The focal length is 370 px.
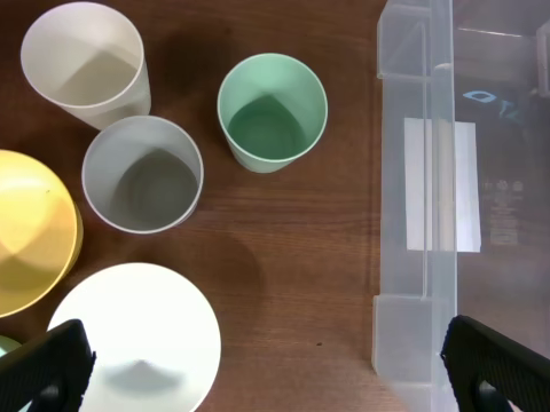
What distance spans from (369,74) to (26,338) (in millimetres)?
377

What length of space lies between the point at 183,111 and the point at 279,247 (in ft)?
0.487

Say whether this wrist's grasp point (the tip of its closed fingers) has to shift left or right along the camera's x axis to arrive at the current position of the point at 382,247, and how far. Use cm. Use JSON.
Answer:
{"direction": "right", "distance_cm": 9.8}

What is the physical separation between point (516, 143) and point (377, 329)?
0.229 metres

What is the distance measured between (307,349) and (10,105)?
33.0 cm

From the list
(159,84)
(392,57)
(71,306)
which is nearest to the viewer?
(71,306)

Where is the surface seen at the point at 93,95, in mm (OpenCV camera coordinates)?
(-156, -95, 317)

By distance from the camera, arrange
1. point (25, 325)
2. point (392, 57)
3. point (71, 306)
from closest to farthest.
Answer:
point (71, 306) → point (25, 325) → point (392, 57)

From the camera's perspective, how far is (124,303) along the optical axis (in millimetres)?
293

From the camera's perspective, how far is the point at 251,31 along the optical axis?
0.352 m

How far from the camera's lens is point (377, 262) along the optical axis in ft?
1.093

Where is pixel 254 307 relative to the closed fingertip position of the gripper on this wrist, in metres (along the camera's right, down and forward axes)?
(-0.015, 0.052, 0.220)

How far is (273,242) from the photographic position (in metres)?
0.325

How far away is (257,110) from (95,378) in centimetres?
25.5

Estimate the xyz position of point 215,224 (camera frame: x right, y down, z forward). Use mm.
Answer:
(-51, 16, 322)

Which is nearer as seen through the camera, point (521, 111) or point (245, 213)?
point (245, 213)

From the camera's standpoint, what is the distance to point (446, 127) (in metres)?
0.211

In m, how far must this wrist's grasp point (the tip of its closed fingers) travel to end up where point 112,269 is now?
0.200

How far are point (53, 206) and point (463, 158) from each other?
37.0cm

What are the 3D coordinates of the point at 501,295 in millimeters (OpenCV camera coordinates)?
(208, 83, 341)

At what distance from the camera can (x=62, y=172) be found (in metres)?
0.313

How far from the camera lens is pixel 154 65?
13.24 inches

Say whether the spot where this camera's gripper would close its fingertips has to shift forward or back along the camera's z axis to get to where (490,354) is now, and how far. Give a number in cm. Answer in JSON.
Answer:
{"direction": "back", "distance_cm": 1.8}

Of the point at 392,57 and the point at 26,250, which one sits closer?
the point at 26,250

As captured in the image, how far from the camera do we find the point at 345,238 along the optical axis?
33.3 centimetres

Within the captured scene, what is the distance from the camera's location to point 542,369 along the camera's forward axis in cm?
6.6

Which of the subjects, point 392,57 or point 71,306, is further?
point 392,57
